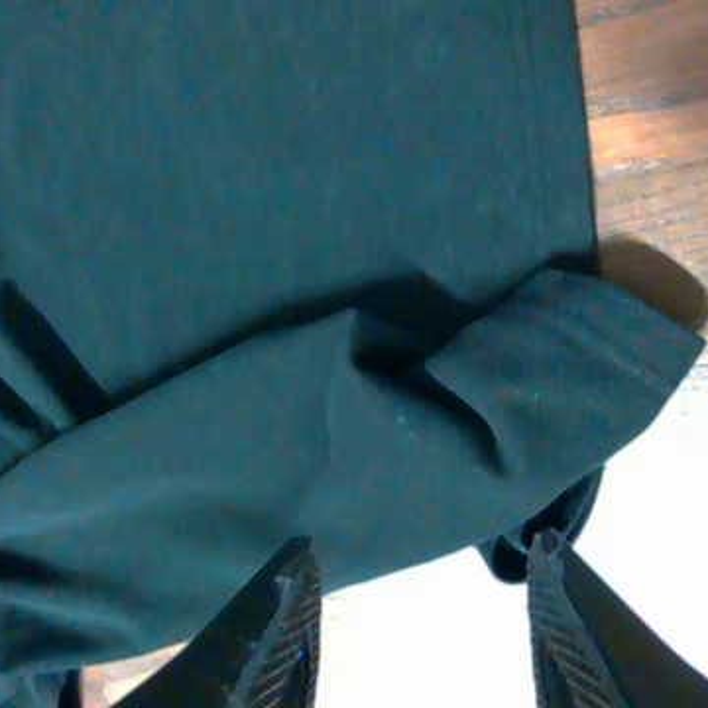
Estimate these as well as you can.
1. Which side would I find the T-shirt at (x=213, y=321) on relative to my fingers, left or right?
Left, I think.
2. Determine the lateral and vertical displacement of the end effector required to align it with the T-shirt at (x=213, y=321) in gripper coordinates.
It's 9 cm left and 3 cm down in the gripper's frame.
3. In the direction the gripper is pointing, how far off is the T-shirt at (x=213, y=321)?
18 cm from the fingertips.
